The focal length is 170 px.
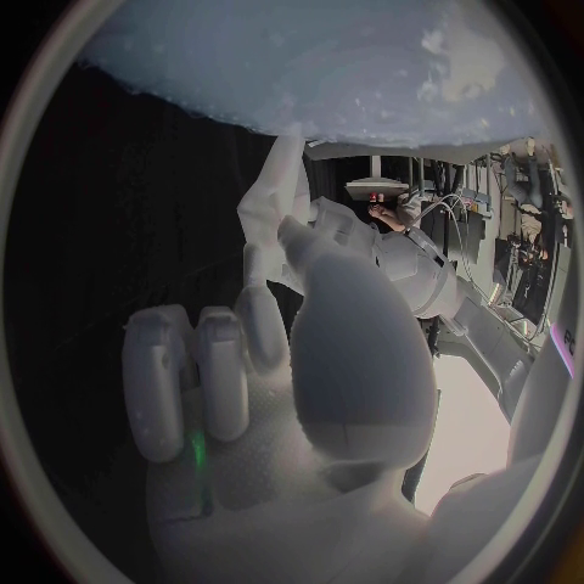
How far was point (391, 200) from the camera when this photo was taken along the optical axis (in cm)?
140.1
